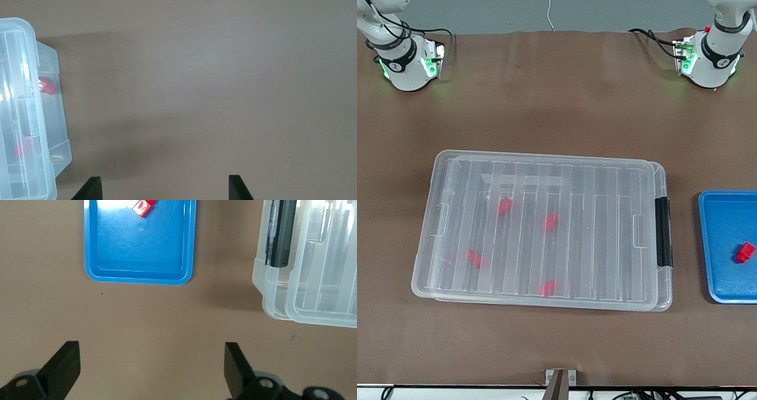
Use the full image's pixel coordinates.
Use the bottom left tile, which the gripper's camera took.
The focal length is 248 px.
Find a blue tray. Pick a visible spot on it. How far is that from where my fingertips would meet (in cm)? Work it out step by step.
Where the fingertips would meet: at (151, 356), depth ≈ 16.4 cm
Blue tray: at (90, 211), depth ≈ 59.1 cm
Ahead = object depth - fingertip depth = 59.1 - 16.4 = 42.7 cm
Right of the fingertips ≈ -17.4 cm
Down from the fingertips ≈ -18.9 cm
Total distance = √(ahead² + right² + down²) = √(42.7² + (-17.4)² + (-18.9)²) = 49.8 cm
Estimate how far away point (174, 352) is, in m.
0.664
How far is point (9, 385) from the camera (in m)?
0.105
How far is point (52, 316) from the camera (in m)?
0.655
